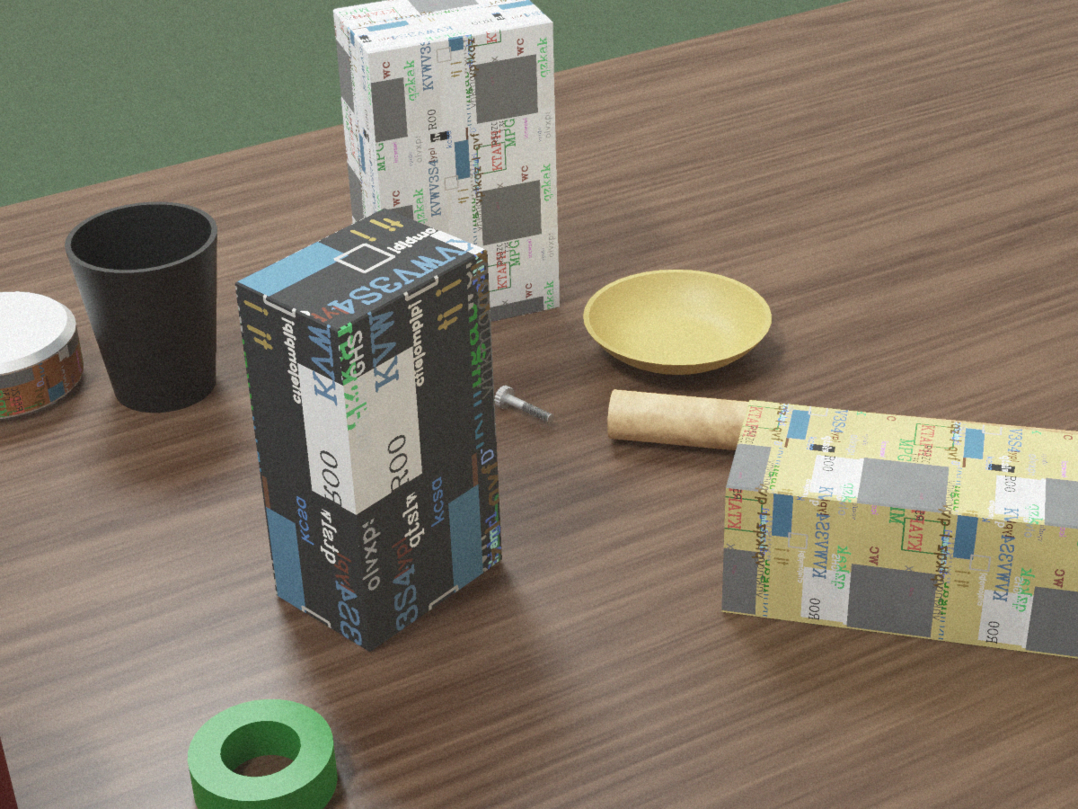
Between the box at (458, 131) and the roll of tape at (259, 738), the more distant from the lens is the box.
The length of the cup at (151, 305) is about 11.1 centimeters.
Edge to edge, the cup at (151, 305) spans 6.6 centimeters.
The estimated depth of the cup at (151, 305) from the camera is 94.1 centimeters.
